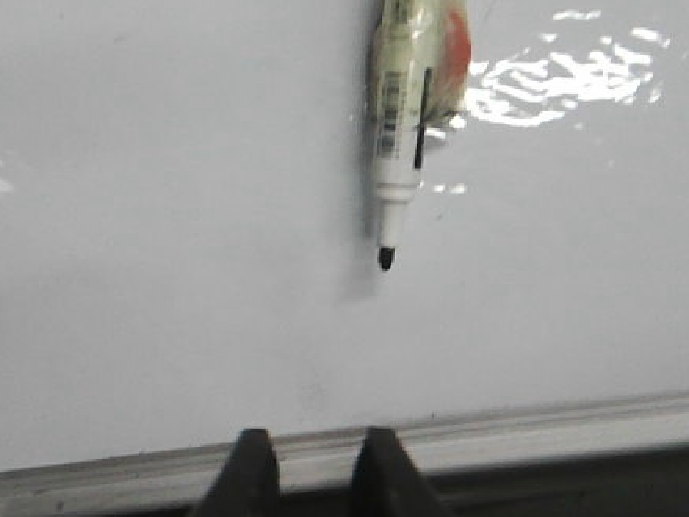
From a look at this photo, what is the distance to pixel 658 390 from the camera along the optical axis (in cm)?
25.9

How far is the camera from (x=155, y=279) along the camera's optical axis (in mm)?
245

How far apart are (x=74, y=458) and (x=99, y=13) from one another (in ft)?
0.47

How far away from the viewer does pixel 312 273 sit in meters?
0.25

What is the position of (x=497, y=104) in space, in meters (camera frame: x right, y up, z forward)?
(0.047, 0.048, 0.241)

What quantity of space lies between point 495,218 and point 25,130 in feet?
0.49

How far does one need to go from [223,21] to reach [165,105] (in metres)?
0.03

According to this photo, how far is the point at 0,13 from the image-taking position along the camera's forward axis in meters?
0.23

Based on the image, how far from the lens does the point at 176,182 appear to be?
9.44 inches

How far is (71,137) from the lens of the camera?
23.5cm

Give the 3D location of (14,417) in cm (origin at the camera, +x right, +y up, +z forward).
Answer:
(-10.8, -5.2, 25.1)

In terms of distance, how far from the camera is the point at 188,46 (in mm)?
232

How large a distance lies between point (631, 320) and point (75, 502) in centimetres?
19.2

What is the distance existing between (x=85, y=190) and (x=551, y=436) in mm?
171

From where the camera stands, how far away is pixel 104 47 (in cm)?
23.0

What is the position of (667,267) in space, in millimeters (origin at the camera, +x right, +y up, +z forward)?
(103, -3, 253)

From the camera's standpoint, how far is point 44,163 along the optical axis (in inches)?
9.30

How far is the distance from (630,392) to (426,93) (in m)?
0.12
